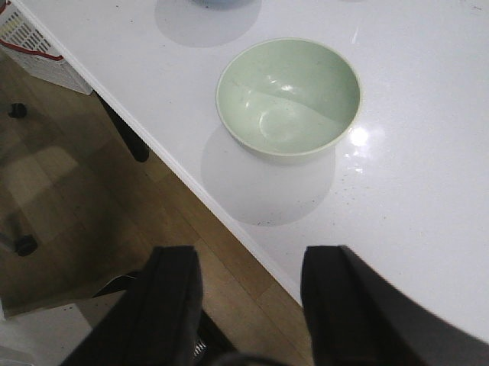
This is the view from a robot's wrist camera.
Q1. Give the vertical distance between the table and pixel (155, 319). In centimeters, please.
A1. 25.8

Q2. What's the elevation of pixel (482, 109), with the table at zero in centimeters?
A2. 0.0

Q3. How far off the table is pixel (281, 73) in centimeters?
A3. 3.1

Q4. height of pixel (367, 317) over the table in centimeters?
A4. 25.4

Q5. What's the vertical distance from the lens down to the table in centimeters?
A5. 34.3

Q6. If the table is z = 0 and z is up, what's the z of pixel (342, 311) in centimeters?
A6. 25.3

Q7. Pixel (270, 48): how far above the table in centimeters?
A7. 5.8

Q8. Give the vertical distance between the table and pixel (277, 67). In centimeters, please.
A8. 3.7

